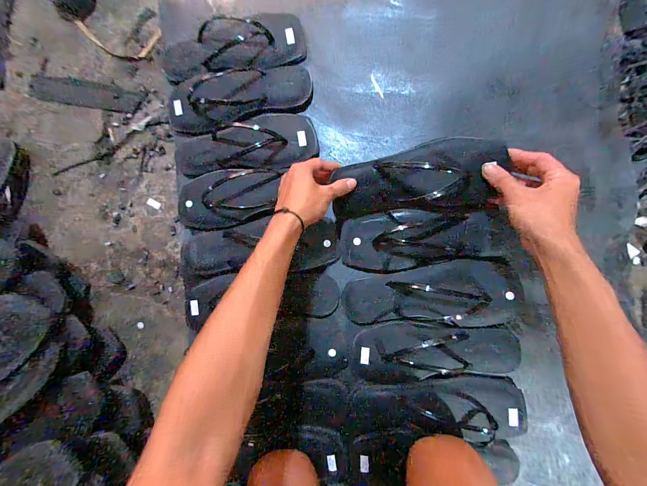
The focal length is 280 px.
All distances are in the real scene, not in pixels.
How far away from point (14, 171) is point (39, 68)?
7.80 inches

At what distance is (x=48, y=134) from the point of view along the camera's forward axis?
51.7 centimetres

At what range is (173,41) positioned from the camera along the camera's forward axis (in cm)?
50.0

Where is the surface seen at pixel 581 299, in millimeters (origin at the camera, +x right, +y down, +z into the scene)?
(259, 57, 277)

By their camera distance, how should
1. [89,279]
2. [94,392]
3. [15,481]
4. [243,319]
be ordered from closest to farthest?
[243,319]
[15,481]
[94,392]
[89,279]

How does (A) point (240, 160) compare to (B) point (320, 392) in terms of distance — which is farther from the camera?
(A) point (240, 160)

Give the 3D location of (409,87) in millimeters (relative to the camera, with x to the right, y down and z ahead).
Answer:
(138, -247, 440)

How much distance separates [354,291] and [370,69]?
363 millimetres

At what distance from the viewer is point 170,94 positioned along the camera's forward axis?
19.27 inches

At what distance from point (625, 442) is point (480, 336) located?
179 millimetres

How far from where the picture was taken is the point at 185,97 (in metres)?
0.48

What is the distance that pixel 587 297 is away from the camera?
273 mm

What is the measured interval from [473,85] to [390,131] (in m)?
0.14

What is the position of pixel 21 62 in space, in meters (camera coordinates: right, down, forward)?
(-0.566, -0.338, 0.517)

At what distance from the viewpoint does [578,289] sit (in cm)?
27.9

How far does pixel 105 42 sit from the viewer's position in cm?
50.2

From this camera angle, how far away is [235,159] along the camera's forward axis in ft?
1.56

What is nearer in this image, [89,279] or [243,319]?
[243,319]

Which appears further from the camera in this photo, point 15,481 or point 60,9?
point 60,9

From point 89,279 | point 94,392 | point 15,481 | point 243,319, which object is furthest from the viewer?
point 89,279

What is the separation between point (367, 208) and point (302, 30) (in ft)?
1.05

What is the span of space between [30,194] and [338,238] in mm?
595

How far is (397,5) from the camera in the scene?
44.5 cm
